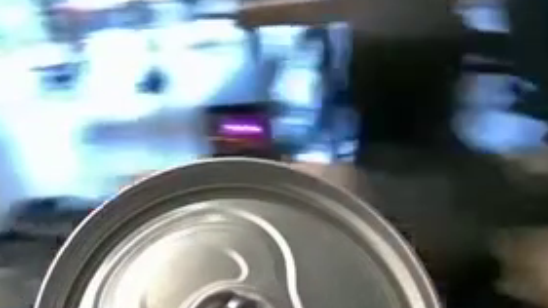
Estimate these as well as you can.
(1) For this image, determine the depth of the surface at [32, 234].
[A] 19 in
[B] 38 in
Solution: [A]
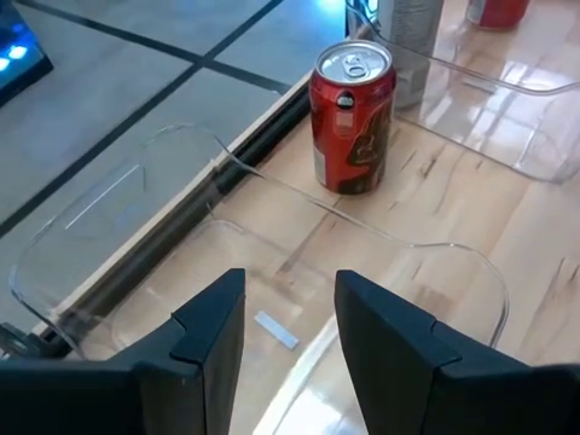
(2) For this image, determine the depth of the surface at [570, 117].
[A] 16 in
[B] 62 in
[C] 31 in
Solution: [A]
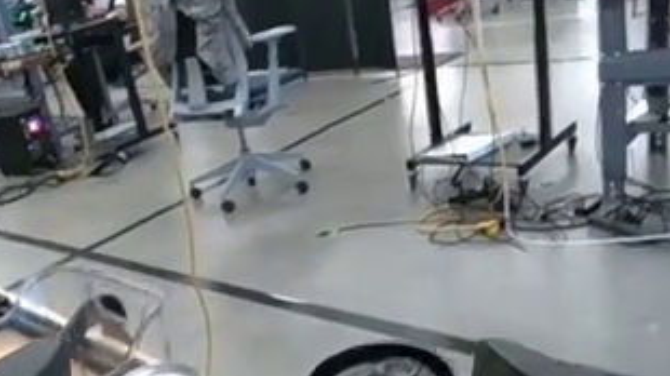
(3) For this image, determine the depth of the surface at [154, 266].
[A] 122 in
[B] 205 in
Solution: [A]
